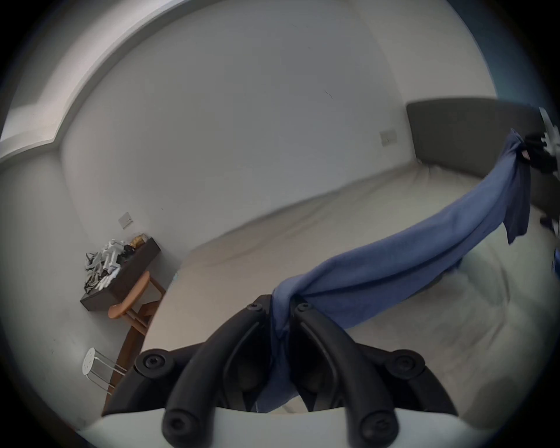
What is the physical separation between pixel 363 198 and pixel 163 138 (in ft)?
4.279

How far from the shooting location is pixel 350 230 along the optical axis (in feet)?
2.165

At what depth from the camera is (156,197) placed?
97.7 centimetres

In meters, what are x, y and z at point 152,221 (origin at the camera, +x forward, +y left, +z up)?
(1.042, 0.997, 0.027)

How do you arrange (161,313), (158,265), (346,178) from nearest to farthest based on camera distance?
(161,313) < (346,178) < (158,265)

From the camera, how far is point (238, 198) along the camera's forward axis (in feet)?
3.479

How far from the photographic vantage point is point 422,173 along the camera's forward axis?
806 millimetres

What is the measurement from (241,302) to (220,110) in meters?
1.034

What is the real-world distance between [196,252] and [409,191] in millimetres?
1398

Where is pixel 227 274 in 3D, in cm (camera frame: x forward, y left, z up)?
(72.0, 24.4, -23.1)

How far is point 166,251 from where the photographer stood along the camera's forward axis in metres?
1.164

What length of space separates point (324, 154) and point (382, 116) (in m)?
0.584

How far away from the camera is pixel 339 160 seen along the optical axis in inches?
40.10

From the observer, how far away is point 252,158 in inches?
37.98

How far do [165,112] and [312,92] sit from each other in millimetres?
961

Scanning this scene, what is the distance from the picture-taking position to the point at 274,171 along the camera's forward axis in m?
1.012

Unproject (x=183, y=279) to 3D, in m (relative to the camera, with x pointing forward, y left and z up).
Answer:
(0.832, 0.570, -0.322)

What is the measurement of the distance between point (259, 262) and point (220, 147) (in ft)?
2.385

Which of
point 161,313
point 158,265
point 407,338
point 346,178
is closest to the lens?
point 407,338

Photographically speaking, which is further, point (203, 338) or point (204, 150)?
point (204, 150)

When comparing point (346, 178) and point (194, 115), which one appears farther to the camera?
point (346, 178)

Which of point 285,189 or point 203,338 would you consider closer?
point 203,338

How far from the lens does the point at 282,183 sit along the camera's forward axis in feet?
3.449
